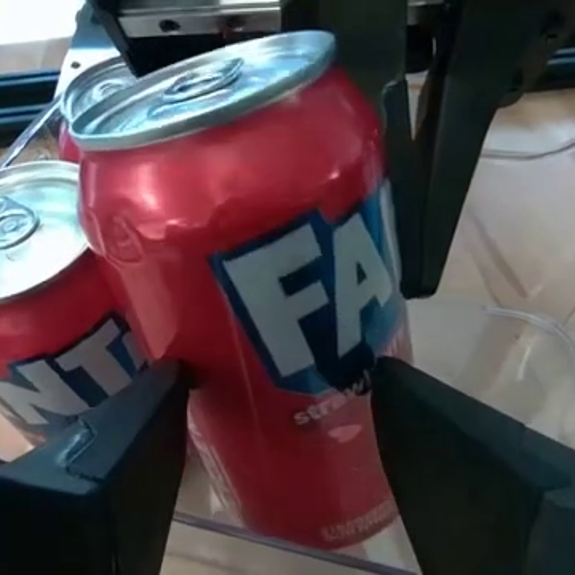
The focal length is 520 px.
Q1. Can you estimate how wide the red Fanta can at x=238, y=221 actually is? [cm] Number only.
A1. 5.4

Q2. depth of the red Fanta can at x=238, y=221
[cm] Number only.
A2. 8.5

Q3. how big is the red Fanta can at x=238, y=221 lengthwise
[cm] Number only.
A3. 10.9

